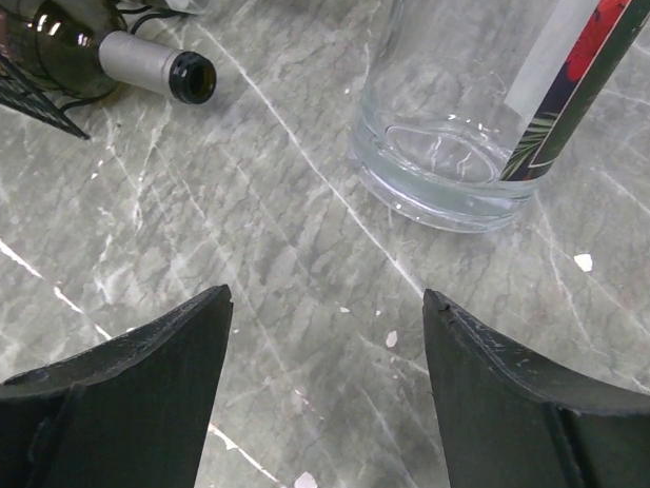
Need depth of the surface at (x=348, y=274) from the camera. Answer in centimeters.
24.6 cm.
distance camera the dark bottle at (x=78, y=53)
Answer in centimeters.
28.2 cm.
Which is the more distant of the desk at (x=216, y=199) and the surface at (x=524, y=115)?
The desk at (x=216, y=199).
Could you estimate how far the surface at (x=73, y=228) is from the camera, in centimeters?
29.4 cm.
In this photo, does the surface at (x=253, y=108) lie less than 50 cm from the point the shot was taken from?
Yes.
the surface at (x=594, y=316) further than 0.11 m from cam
Yes.
